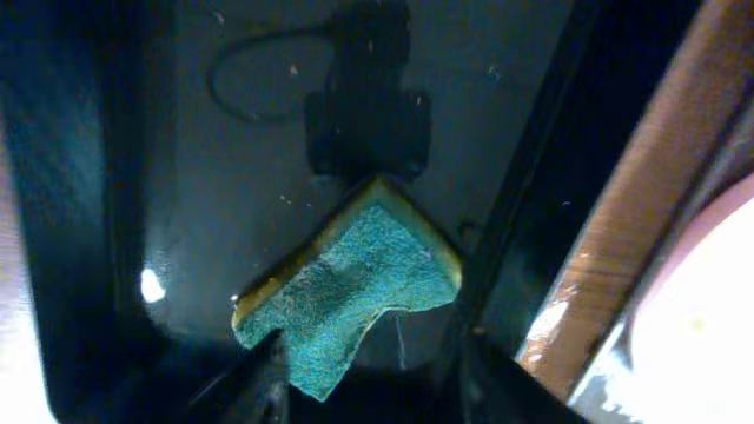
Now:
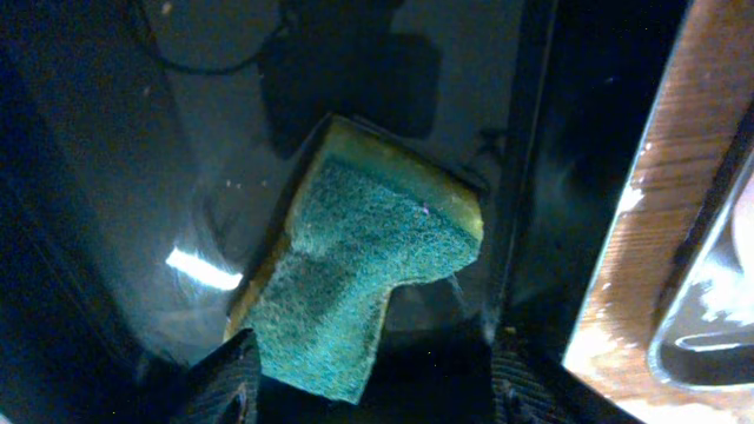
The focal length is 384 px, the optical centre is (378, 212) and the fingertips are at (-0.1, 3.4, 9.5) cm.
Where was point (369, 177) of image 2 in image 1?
[398, 221]
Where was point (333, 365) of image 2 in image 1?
[317, 362]
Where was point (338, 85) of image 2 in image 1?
[381, 149]
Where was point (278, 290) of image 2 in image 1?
[296, 288]
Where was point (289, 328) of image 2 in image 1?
[295, 321]
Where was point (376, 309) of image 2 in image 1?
[363, 325]
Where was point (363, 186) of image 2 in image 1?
[393, 226]
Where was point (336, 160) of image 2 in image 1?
[380, 203]
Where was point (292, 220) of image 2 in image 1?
[326, 238]
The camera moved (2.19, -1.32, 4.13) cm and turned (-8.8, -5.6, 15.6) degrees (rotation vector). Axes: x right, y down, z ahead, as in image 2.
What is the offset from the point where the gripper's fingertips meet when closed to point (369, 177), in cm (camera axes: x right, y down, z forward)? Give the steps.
Match in image 1: (398, 221)
Lens distortion: small
Without the rotation = (398, 221) rotated by (8.8, 5.6, -15.6) degrees = (430, 151)
Disparity in x = 430 − 369 = 61 px
Pixels from centre = 430 − 378 = 52 px
Depth = (focal length × move right − pixels from centre × move ahead) ÷ disparity = (384 × 2.19 − 52 × 4.13) ÷ 61 = (840.96 − 214.76) ÷ 61 = 626.2 ÷ 61 = 10.3 cm
Right of the camera = (x − centre x) × depth ÷ focal length = (369 − 378) × 10.3 ÷ 384 = -0.2 cm
Down from the camera = (y − centre y) × depth ÷ focal length = (177 − 212) × 10.3 ÷ 384 = -0.9 cm
From the fingertips = (right, down, depth) − fingertips = (-0.2, -0.9, 10.3) − (-0.1, 3.4, 9.5) = (-0.1, -4.3, 0.8) cm
Would the fingertips close on that exact spot? no
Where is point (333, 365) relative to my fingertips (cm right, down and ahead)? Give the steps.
Match in image 1: (317, 362)
Lens distortion: small
Without the rotation = (317, 362) rotated by (8.8, 5.6, -15.6) degrees = (389, 303)
Disparity in y = 303 − 365 = -62 px
Pixels from centre = 303 − 212 = 91 px
Depth = (focal length × move down − pixels from centre × move ahead) ÷ disparity = (384 × (-1.32) − 91 × 4.13) ÷ (-62) = (-506.88 − 375.83) ÷ (-62) = -882.71 ÷ (-62) = 14.2 cm
Right of the camera = (x − centre x) × depth ÷ focal length = (333 − 378) × 14.2 ÷ 384 = -1.7 cm
Down from the camera = (y − centre y) × depth ÷ focal length = (365 − 212) × 14.2 ÷ 384 = 5.7 cm
From the fingertips = (right, down, depth) − fingertips = (-1.7, 5.7, 14.2) − (-0.1, 3.4, 9.5) = (-1.6, 2.3, 4.7) cm
Would the fingertips close on that exact spot? no
